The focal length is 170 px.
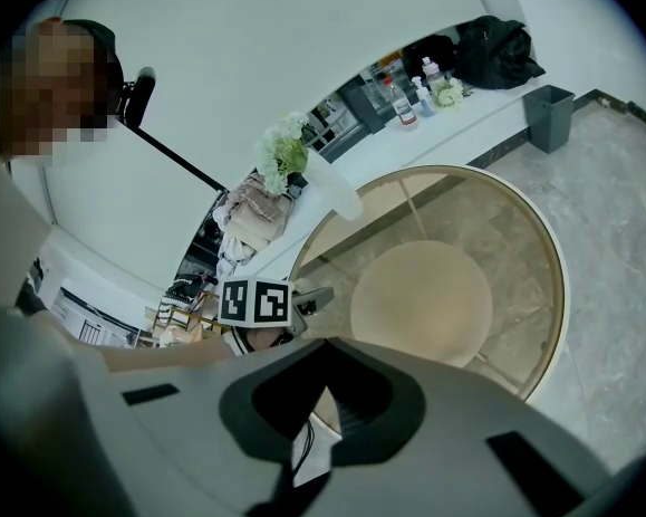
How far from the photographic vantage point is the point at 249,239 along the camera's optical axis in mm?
886

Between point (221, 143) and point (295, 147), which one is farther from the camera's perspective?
point (221, 143)

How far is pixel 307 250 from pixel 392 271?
0.311 m

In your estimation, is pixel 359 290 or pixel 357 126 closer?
pixel 359 290

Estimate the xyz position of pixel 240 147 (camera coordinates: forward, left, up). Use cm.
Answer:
(69.9, 41.4, 55.0)

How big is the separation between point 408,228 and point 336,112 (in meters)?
0.880

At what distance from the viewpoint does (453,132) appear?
0.494 m

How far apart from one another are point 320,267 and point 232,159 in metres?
0.734

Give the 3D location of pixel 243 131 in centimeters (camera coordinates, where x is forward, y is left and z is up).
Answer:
(64.0, 37.9, 60.3)

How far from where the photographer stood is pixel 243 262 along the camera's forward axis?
3.422 ft

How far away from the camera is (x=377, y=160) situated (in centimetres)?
61.9

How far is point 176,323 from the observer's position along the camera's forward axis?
154.3 centimetres

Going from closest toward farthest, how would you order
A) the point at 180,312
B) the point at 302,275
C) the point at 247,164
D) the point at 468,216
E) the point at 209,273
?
the point at 468,216 < the point at 302,275 < the point at 247,164 < the point at 180,312 < the point at 209,273

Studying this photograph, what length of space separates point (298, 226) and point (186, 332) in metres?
1.199

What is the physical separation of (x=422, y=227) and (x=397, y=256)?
0.448ft

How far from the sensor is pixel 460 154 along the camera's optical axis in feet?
1.871

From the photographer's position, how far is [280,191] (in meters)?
0.295

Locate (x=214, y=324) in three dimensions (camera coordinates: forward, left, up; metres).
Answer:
(1.194, 0.888, -0.542)

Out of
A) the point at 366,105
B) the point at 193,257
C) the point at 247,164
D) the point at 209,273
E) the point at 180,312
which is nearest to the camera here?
the point at 366,105

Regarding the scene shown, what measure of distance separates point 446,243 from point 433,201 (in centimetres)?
15.6

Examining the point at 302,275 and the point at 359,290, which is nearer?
the point at 302,275

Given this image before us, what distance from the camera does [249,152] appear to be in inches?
28.49

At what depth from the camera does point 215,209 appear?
91.6cm
